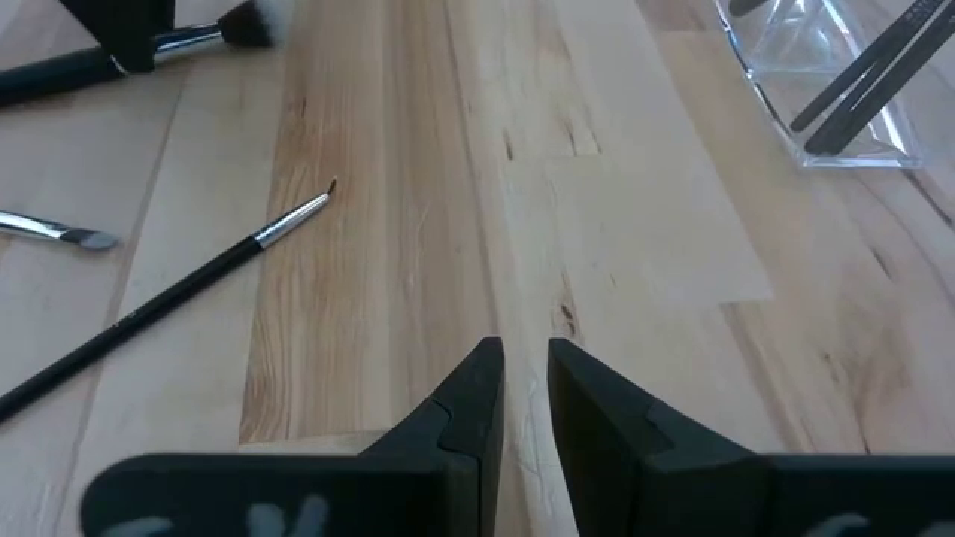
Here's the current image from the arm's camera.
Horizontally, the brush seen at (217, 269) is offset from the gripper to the left.
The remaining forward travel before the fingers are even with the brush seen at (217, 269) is 6 centimetres.
